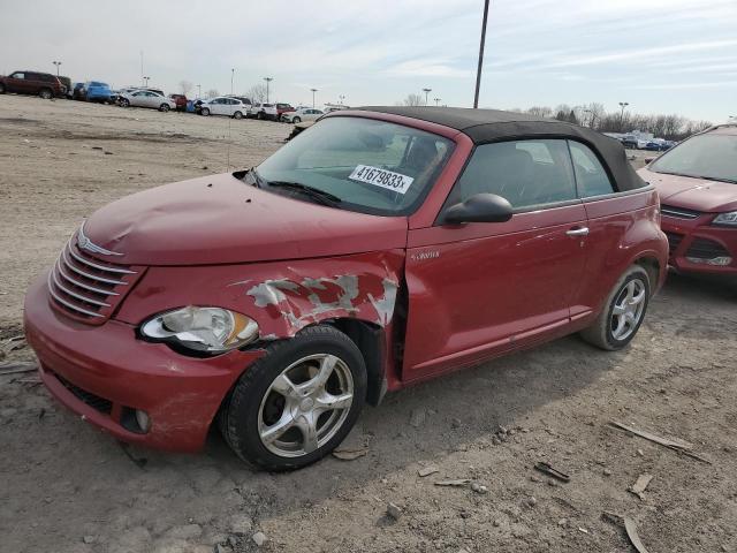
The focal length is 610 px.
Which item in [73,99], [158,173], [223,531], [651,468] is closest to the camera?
[223,531]

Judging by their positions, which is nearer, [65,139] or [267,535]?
[267,535]

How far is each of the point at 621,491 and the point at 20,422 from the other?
307cm

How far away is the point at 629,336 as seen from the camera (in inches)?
192

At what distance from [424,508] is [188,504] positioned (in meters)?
1.06

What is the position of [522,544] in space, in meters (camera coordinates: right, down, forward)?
(0.66, 1.16, 2.64)

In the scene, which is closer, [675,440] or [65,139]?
[675,440]

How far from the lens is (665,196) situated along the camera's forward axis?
21.4ft

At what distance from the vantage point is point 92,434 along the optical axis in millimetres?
3076

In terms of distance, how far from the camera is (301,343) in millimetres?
2707

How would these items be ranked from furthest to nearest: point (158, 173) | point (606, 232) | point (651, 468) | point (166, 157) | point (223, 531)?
point (166, 157)
point (158, 173)
point (606, 232)
point (651, 468)
point (223, 531)

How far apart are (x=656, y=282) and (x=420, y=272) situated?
2.80 metres

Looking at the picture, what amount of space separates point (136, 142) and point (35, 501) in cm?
1757

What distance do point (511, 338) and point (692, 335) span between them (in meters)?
2.45

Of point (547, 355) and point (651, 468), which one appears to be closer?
point (651, 468)

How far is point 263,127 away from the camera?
37.4 meters

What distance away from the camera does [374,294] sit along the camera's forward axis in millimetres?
2988

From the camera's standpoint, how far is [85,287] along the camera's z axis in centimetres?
273

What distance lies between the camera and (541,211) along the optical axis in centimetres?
377

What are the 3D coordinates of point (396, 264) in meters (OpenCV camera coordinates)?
(0.14, -0.06, 3.07)

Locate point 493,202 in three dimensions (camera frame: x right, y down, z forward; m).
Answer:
(0.65, -0.39, 3.18)

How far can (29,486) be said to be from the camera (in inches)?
106

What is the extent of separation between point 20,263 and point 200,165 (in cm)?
911
